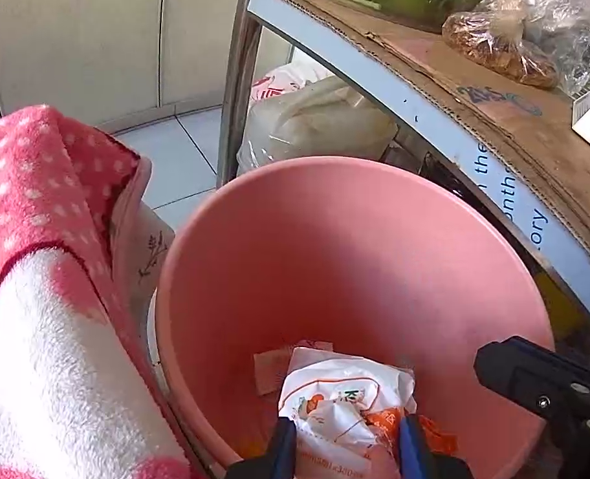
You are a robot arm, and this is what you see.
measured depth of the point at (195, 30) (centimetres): 86.1
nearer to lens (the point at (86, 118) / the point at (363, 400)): point at (363, 400)
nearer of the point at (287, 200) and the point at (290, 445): point at (290, 445)
